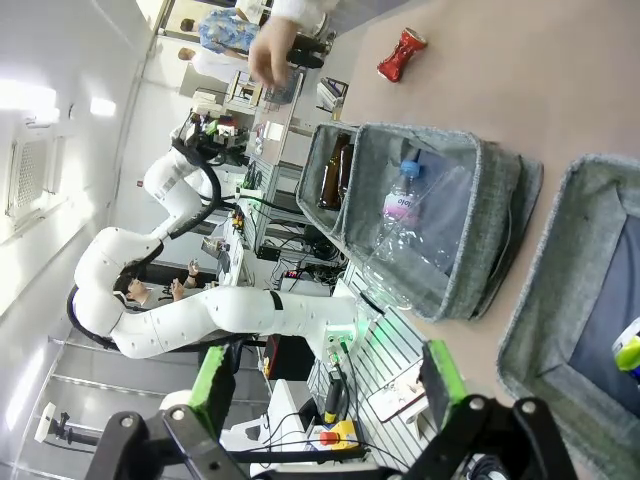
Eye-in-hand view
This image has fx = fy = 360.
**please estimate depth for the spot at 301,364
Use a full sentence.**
By my estimate, the spot at 301,364 is 2.40 m from the camera.

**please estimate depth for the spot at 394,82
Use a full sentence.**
By my estimate, the spot at 394,82 is 0.69 m from the camera.

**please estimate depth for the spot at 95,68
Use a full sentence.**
By my estimate, the spot at 95,68 is 2.91 m from the camera.

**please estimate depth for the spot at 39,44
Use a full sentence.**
By my estimate, the spot at 39,44 is 1.76 m from the camera.

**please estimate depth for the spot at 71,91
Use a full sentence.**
By my estimate, the spot at 71,91 is 2.54 m from the camera.

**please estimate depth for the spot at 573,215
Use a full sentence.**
By my estimate, the spot at 573,215 is 0.28 m from the camera.

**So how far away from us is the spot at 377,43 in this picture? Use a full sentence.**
The depth at the spot at 377,43 is 0.82 m.

